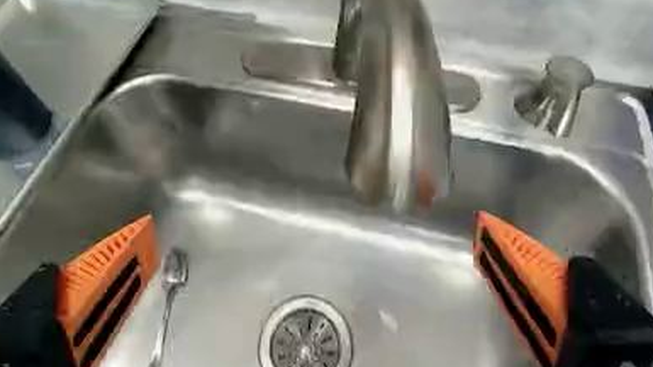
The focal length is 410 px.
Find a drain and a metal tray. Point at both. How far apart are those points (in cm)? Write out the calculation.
Drain: at (306, 345), depth ≈ 48.9 cm
Metal tray: at (68, 34), depth ≈ 49.7 cm
Offset across the image ≈ 47.5 cm
Depth offset = 49.7 - 48.9 = 0.8 cm
Total distance = sqrt(offset across the image^2 + depth offset^2) = sqrt(47.5^2 + 0.8^2) = 47.5 cm
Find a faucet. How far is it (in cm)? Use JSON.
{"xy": [385, 46], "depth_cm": 19.0}
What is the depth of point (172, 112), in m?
0.489
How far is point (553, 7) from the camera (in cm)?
40.8
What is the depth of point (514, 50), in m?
0.455
